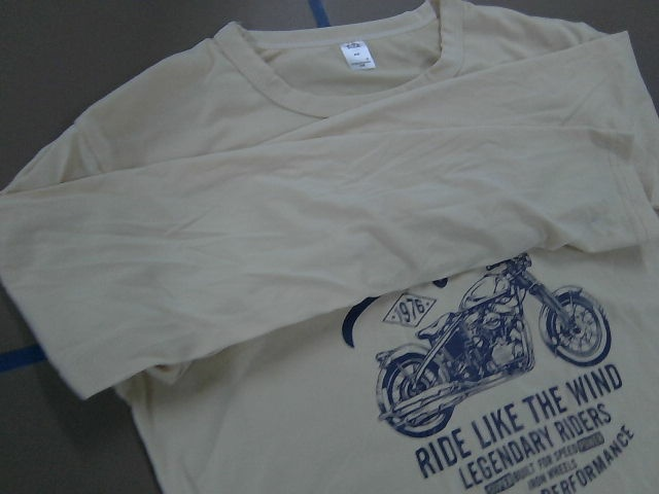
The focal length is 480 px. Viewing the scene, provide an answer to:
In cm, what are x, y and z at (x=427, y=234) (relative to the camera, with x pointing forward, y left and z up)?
(32.5, -6.6, 1.1)

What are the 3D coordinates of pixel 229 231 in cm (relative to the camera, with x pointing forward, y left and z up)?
(28.9, 6.1, 1.1)

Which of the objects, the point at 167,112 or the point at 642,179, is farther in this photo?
the point at 642,179

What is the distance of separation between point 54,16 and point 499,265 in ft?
1.14

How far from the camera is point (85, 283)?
0.885ft

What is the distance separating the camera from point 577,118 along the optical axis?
381 millimetres

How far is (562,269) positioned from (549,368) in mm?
72

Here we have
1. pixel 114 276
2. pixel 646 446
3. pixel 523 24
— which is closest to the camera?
pixel 114 276

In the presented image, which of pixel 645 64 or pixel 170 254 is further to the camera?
pixel 645 64

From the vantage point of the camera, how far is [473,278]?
1.060ft

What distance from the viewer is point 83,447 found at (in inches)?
9.76

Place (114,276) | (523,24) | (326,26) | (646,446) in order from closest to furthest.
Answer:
(114,276)
(646,446)
(326,26)
(523,24)

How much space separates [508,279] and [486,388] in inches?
2.99

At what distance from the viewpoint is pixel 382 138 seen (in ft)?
1.12

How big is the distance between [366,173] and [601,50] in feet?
0.82

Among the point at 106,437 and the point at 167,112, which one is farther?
the point at 167,112

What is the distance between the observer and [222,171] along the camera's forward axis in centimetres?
30.0

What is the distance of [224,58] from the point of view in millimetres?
334

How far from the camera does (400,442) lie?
0.28m

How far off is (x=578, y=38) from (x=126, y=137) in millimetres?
372

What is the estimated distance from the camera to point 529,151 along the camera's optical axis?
0.36m

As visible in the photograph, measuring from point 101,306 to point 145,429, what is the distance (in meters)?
0.07

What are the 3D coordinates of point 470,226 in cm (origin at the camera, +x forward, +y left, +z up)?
(33.4, -9.7, 1.6)
